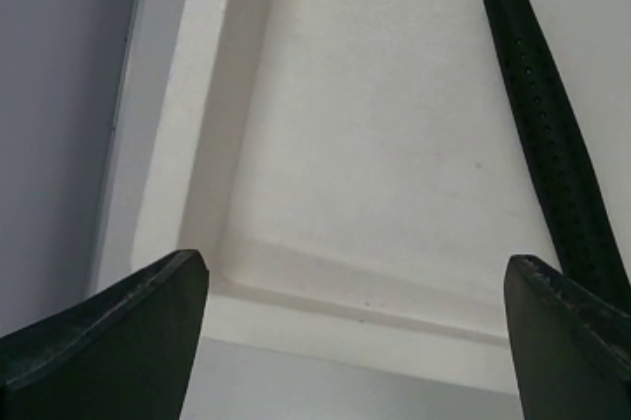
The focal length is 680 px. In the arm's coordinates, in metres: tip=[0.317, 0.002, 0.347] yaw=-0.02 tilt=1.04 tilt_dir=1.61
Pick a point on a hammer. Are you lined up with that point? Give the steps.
Hammer: pixel (565, 182)
Where the gripper would land if it went straight down: (389, 277)
Error right in the image ~ 0.059 m
Error up in the image ~ 0.030 m
Image right, in the arm's axes = (cos(yaw), sin(yaw)) = (cos(-0.02), sin(-0.02)) = (1.000, -0.020)
Image up, in the arm's axes = (-sin(yaw), cos(yaw)) = (0.020, 1.000)
Move = error right * image right + error up * image up = 0.059 * (1.000, -0.020) + 0.030 * (0.020, 1.000) = (0.060, 0.029) m
New position = tip + move = (0.317, 0.002) + (0.060, 0.029) = (0.377, 0.031) m
Length of the move = sqrt(0.060**2 + 0.029**2) = 0.067 m
Lined up (within 0.02 m)? 0.067 >= 0.02, so no
